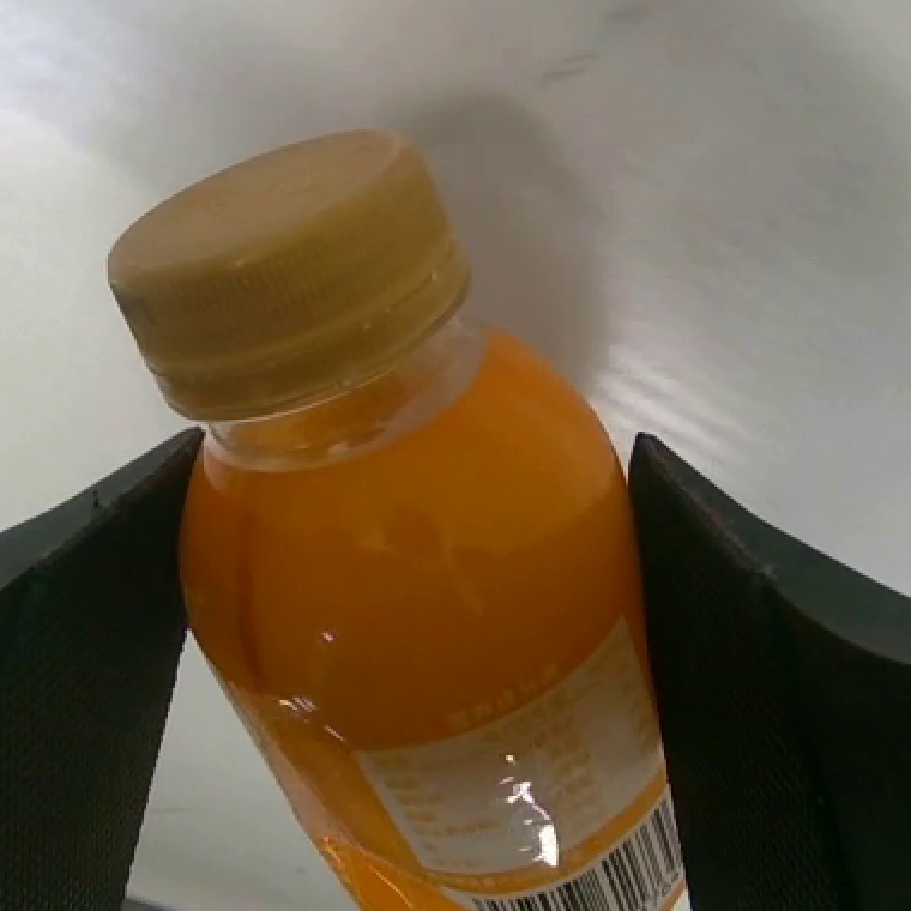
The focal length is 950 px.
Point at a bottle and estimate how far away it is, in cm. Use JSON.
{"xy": [411, 552], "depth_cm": 10.5}
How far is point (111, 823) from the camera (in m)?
0.10
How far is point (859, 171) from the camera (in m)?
0.17
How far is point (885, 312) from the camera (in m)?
0.18
